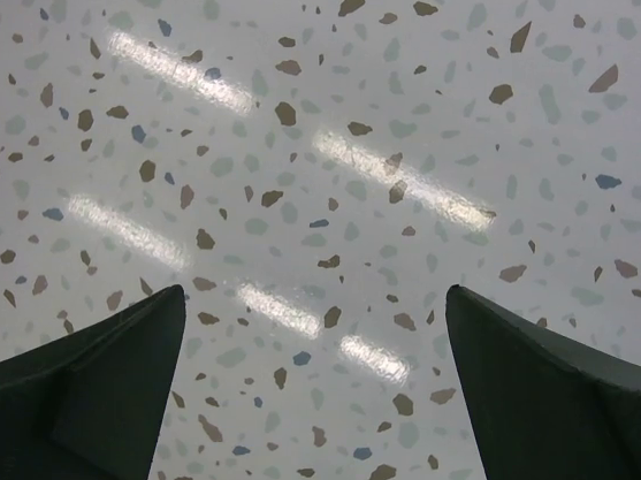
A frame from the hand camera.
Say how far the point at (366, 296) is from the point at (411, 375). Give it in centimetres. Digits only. 7.9
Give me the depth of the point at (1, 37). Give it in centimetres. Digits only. 39.1
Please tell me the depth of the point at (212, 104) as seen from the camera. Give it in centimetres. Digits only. 38.1
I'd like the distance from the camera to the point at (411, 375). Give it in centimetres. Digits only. 38.7
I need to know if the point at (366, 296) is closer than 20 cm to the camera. No.
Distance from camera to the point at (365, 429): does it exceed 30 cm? Yes.
